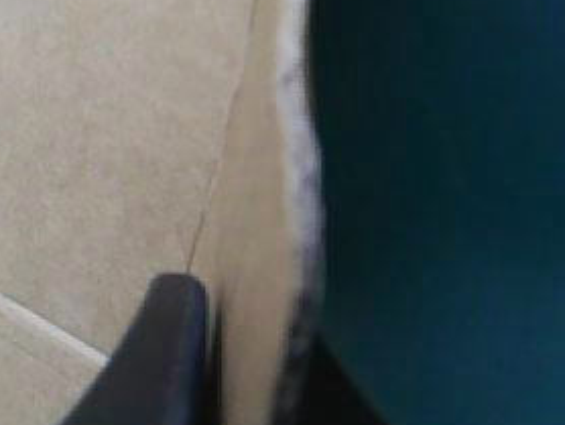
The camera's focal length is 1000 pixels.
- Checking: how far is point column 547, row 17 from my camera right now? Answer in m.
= 0.150
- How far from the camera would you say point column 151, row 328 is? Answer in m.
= 0.104
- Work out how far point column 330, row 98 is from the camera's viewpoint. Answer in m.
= 0.164
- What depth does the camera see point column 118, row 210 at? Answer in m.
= 0.185
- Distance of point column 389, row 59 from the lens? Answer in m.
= 0.159
